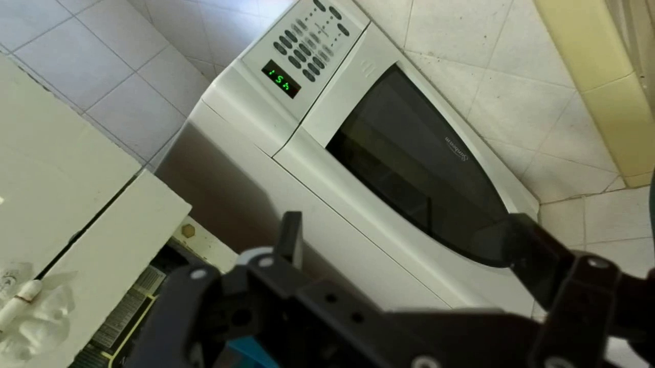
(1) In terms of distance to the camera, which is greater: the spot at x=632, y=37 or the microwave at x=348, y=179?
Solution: spot at x=632, y=37
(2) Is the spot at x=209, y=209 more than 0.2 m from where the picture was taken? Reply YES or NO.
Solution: YES
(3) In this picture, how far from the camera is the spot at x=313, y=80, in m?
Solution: 0.365
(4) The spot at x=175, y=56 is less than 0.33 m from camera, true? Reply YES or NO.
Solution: NO
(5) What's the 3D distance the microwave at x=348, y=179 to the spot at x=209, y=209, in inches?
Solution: 8.5
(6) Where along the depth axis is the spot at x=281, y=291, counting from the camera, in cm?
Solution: 9.8
